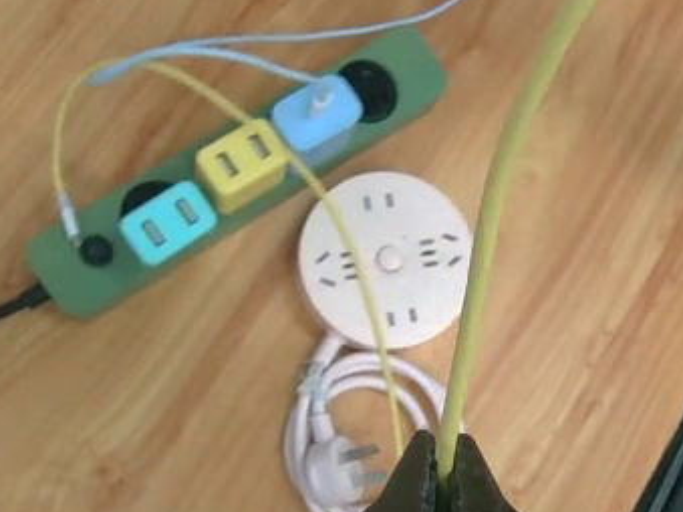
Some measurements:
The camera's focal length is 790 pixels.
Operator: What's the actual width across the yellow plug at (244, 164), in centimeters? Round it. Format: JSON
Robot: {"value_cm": 4}
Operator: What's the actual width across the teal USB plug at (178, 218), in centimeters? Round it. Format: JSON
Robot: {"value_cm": 3}
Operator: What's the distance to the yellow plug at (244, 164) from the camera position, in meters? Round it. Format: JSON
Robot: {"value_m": 0.37}
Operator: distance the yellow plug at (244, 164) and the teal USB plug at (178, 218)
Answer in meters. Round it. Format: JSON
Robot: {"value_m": 0.04}
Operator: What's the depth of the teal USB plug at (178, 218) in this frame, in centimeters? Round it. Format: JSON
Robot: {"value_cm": 36}
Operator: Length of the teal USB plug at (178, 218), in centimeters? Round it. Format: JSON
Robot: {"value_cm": 4}
